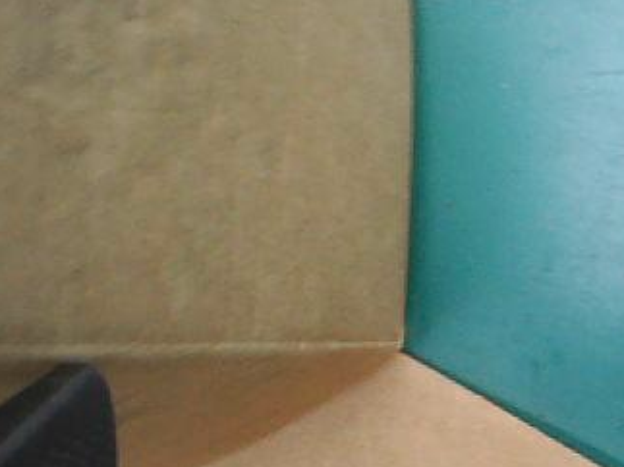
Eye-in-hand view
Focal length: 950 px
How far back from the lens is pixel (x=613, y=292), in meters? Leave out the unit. 0.233
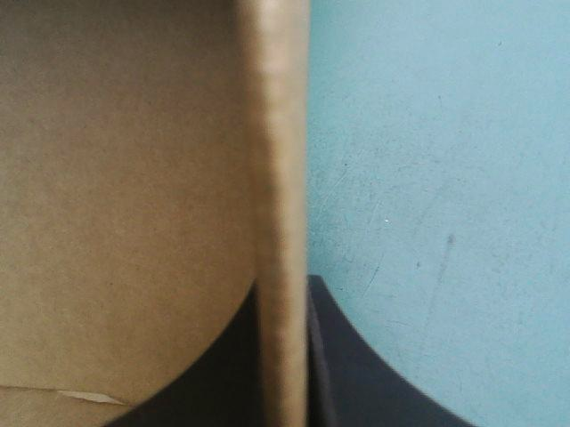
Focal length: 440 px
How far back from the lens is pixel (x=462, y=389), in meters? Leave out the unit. 0.366
